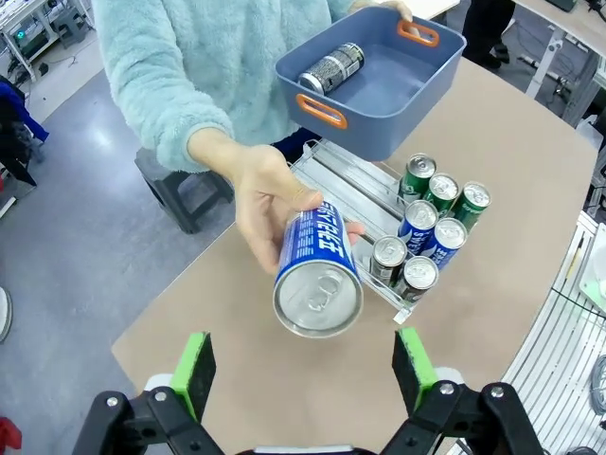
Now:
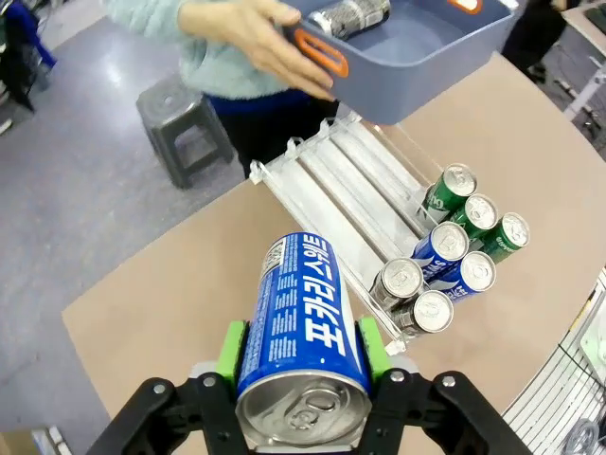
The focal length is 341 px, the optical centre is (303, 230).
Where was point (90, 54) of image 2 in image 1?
[78, 123]
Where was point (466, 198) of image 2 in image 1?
[429, 179]
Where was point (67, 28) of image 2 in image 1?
[50, 101]
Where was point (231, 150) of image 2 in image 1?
[230, 189]
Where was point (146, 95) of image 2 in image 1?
[142, 152]
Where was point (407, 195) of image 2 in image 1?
[387, 190]
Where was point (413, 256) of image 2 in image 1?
[398, 236]
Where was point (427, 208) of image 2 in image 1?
[403, 195]
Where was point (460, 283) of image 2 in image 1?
[438, 246]
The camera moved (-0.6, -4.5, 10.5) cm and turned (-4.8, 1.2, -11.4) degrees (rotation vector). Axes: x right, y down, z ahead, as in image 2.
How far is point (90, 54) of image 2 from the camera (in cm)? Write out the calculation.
Match in image 1: (78, 123)
Lens distortion: too large to triangulate
Depth by eye ≈ 200.0 cm
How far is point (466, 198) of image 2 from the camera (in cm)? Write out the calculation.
Match in image 1: (429, 179)
Lens distortion: too large to triangulate
Depth by eye ≈ 43.0 cm
